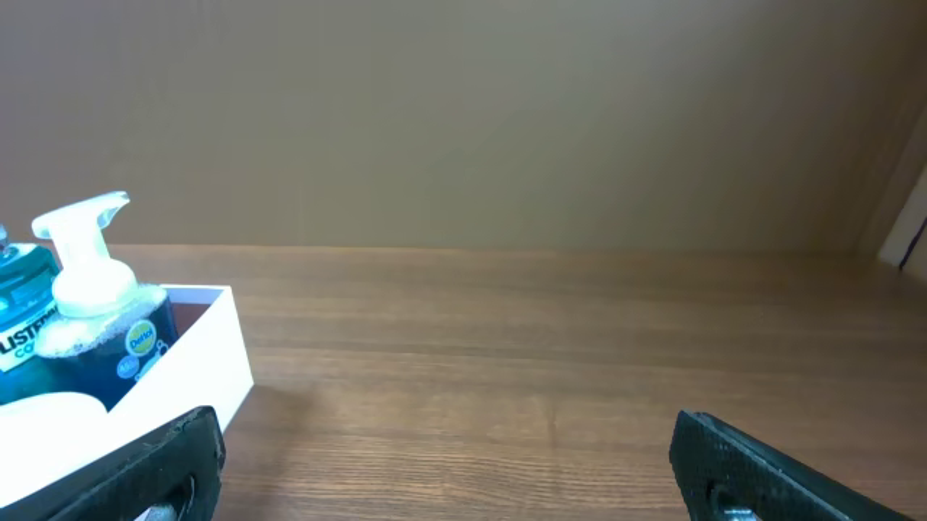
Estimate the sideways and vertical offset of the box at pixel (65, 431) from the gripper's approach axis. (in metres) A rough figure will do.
Move the gripper 0.20m left and 0.11m down.
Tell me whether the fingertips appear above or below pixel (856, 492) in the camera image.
The fingertips appear above pixel (856, 492) in the camera image.
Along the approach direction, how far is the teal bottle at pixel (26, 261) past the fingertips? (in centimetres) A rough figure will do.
About 20cm.
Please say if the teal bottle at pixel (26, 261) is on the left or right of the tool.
Left for the teal bottle at pixel (26, 261).
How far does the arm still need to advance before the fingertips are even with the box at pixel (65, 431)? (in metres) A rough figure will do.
0.10m ahead.
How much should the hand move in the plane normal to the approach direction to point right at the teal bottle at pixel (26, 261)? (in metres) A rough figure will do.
The gripper should go 0.28m left and 0.05m down.
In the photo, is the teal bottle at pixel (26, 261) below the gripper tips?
No.
